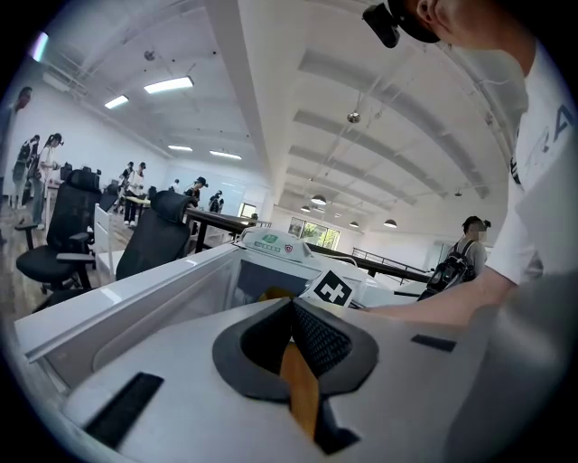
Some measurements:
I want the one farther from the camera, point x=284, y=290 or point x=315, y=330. point x=284, y=290
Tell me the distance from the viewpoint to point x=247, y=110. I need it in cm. 115.9
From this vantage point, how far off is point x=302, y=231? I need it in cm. 557.9
